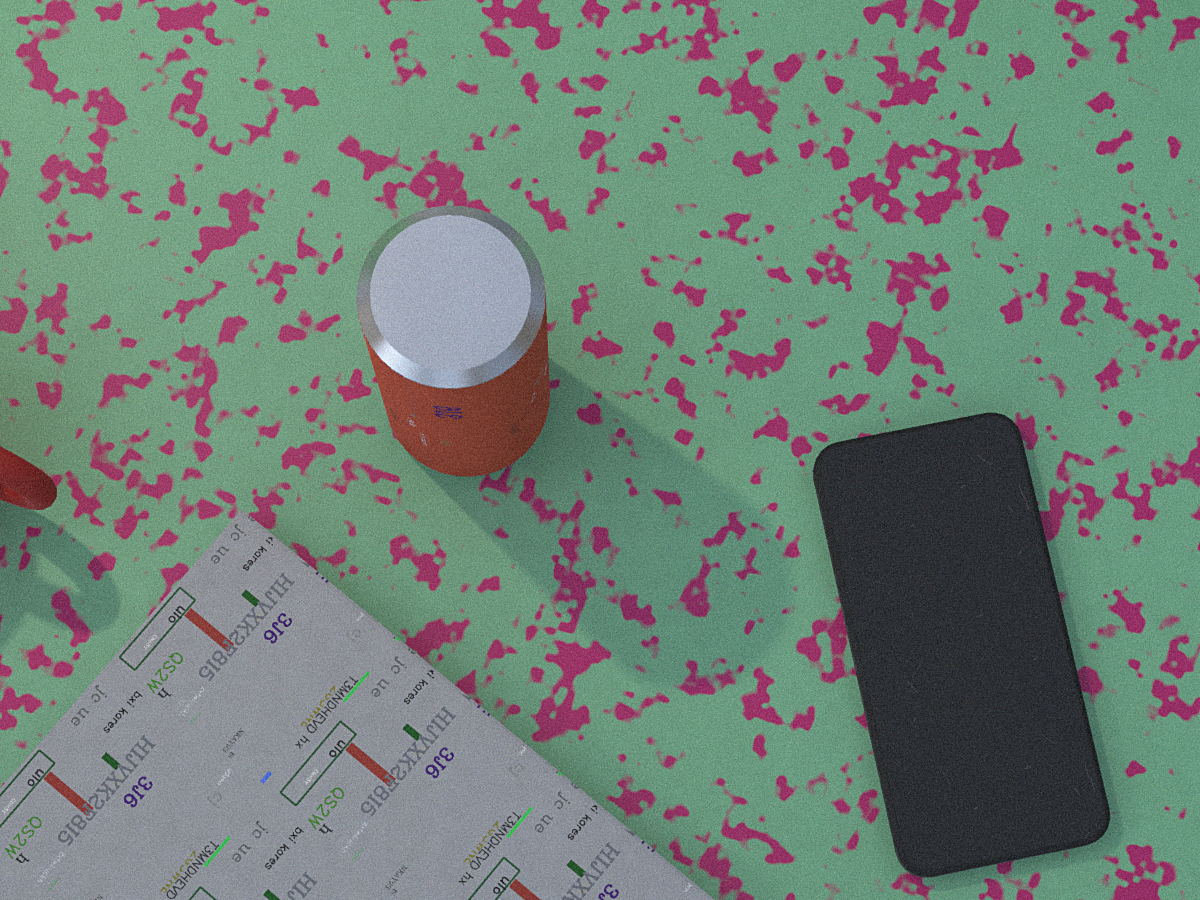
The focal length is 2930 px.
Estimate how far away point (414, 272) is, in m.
0.819
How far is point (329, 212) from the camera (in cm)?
96.2
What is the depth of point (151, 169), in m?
0.964
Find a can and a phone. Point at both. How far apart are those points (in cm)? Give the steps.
Can: at (457, 338), depth ≈ 81.5 cm
Phone: at (960, 645), depth ≈ 92.6 cm
Offset in the image plane ≈ 17.9 cm
Depth offset = 92.6 − 81.5 = 11.1 cm
Total distance = √(offset in the image plane² + depth offset²) = √(17.9² + 11.1²) = 21.1 cm
